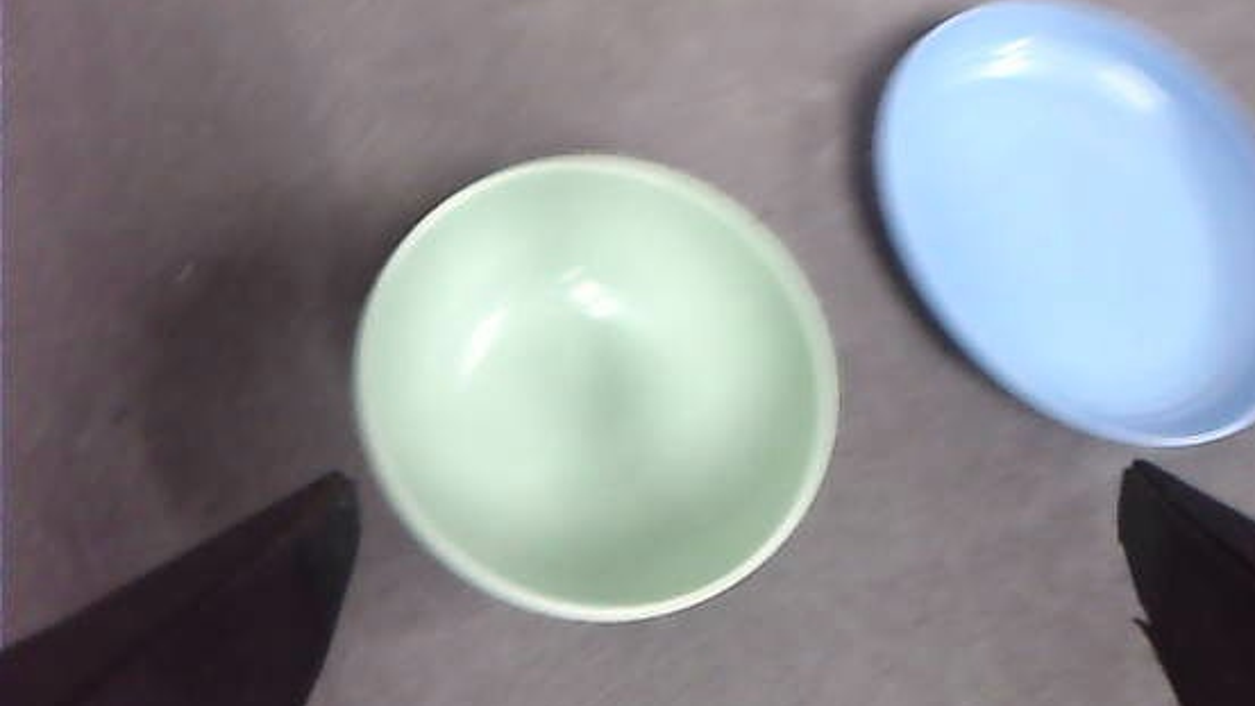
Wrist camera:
In this picture, how far from the camera is the plate? Reply in plain English.
The image puts the plate at a depth of 17.4 inches.
In this picture, how far from the camera is the bowl? Reply in plain English.
The image puts the bowl at a depth of 13.5 inches.
I'm about to grab the bowl. How wide is it? Reply in plain English.
The true width of the bowl is 5.5 inches.
